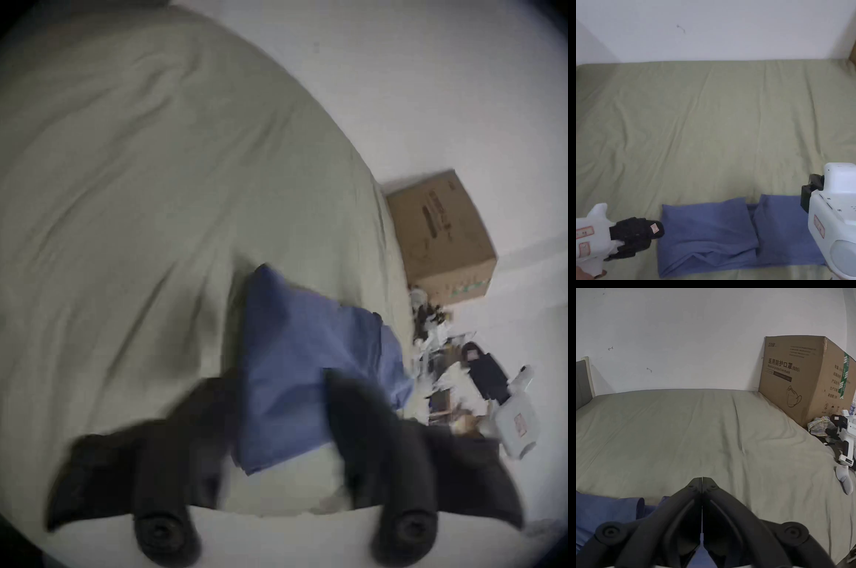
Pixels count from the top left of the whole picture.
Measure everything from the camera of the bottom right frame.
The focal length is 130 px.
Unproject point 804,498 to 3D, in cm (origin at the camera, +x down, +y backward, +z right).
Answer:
(19.0, -27.6, 24.7)

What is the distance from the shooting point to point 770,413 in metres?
0.714

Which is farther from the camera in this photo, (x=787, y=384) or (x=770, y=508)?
(x=787, y=384)

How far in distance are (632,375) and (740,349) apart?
2.922ft

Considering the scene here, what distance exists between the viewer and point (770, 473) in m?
0.349

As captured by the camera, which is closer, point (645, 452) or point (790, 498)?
point (790, 498)

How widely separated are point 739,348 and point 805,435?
2.578 ft

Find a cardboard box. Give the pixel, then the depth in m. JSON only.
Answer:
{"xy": [809, 376], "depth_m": 0.545}

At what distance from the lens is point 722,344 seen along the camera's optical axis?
2.857 ft

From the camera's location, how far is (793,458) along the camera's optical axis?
0.411 metres

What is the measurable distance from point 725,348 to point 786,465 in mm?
902

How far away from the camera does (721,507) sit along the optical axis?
7.1cm

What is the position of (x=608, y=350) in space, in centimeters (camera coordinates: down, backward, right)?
(-62.1, -67.6, -83.1)

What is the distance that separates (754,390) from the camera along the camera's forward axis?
44.19 inches

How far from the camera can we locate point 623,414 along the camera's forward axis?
0.554m

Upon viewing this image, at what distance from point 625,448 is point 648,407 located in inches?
13.43

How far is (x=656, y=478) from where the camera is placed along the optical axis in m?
0.298

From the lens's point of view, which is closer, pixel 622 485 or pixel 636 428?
pixel 622 485
